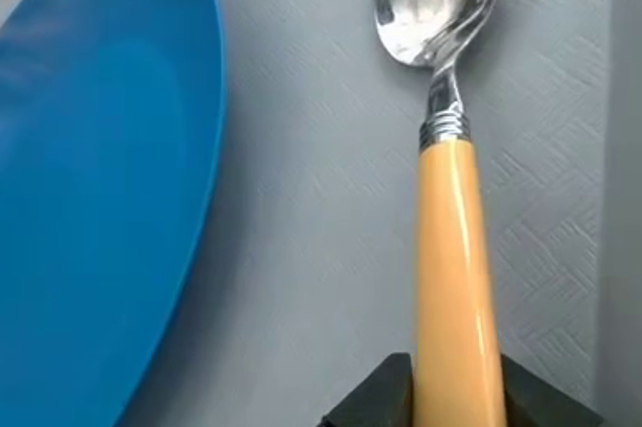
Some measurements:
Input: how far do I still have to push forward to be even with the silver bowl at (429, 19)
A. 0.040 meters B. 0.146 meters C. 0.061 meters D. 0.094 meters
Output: C
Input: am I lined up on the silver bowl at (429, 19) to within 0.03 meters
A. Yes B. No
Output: B
